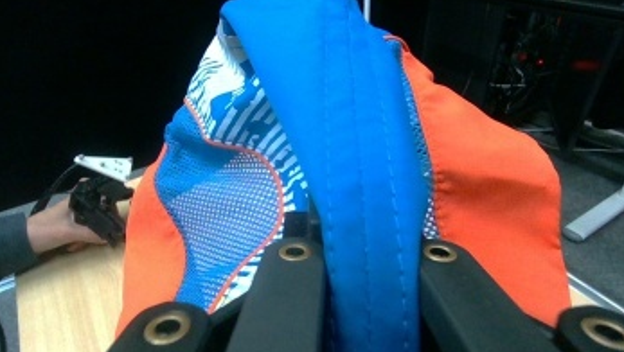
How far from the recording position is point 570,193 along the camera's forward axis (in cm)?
160.0

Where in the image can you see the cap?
(364, 166)

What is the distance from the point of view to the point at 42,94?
1.071 meters

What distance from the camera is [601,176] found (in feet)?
5.504

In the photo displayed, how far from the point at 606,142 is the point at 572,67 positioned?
462 millimetres

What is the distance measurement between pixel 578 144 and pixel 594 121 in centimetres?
19.5

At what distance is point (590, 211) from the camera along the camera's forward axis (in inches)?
57.25

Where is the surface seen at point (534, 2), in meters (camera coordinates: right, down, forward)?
(0.564, -0.439, 0.991)

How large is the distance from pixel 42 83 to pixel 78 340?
881 mm

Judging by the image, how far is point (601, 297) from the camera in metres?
1.207

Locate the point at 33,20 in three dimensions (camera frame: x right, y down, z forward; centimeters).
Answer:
(-71.6, -40.0, 97.8)

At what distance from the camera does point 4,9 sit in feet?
3.102

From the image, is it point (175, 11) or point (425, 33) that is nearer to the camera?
point (175, 11)

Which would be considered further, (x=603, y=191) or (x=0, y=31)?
(x=603, y=191)

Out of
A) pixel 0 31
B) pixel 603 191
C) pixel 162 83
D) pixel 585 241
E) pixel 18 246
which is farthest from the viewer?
pixel 603 191

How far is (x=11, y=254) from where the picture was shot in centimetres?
50.0

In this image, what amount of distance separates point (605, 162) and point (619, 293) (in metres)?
0.784

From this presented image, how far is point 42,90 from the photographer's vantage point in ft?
3.497
